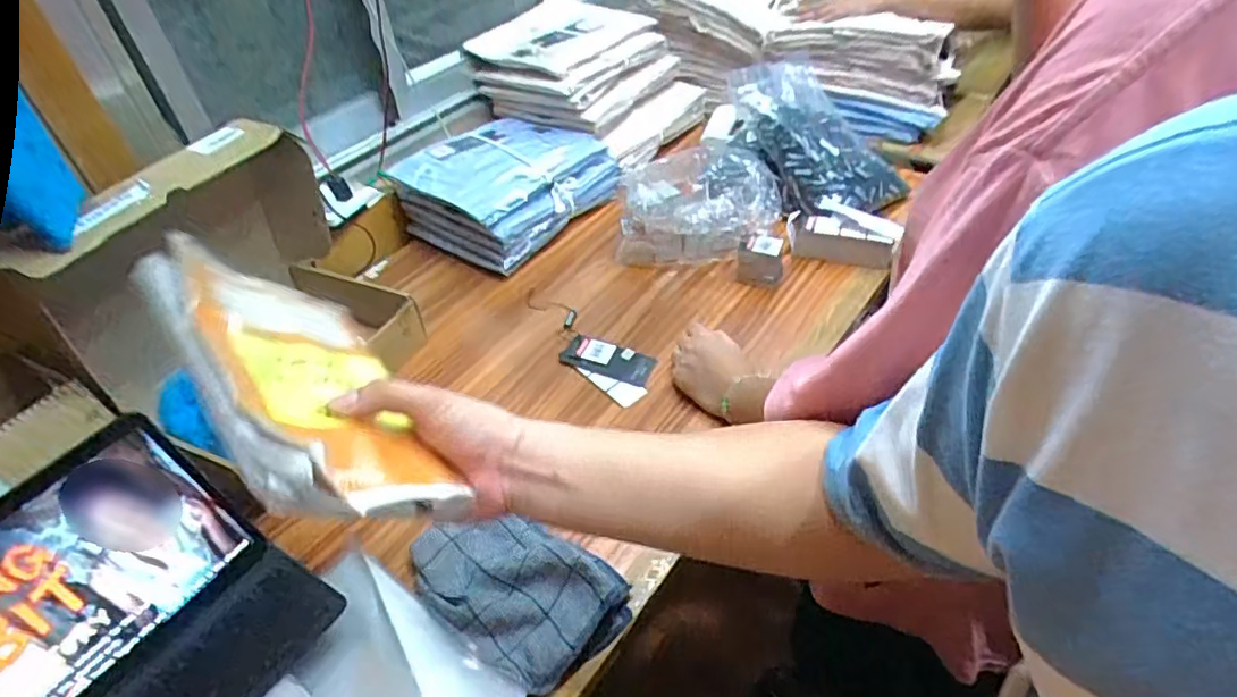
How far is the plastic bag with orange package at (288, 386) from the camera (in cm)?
40.1
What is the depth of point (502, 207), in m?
0.942
